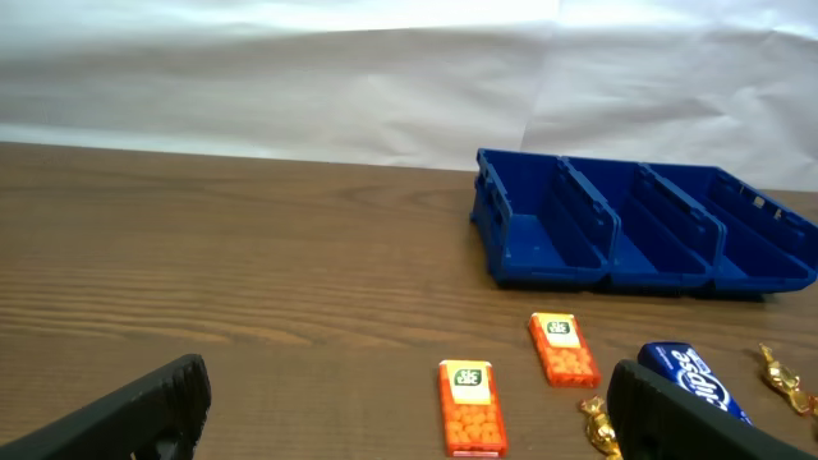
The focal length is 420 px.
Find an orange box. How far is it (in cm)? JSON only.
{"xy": [473, 419], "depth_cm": 26.3}
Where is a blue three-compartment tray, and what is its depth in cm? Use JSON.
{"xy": [589, 222], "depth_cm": 39.5}
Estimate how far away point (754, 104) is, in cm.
58.5
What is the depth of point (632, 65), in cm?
54.8
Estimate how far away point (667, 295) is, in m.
0.406
